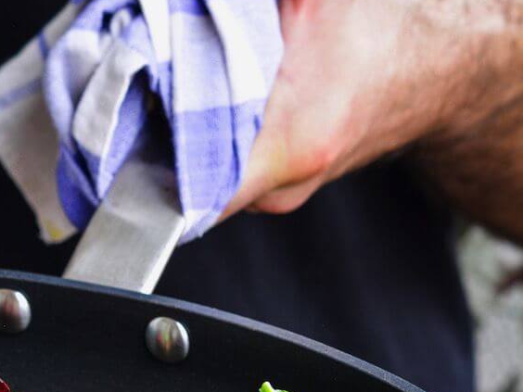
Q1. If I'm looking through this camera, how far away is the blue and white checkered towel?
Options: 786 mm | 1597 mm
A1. 786 mm

